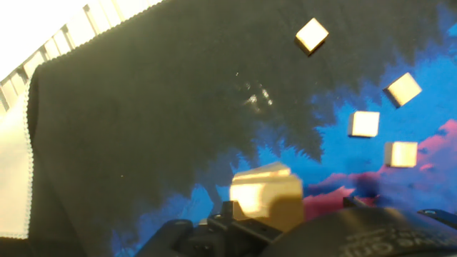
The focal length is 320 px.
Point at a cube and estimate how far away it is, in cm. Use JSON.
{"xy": [313, 33], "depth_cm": 43.4}
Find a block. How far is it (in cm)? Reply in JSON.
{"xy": [364, 120], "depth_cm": 42.5}
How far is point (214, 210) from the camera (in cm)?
47.0
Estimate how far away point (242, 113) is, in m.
0.47
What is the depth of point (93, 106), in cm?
48.9
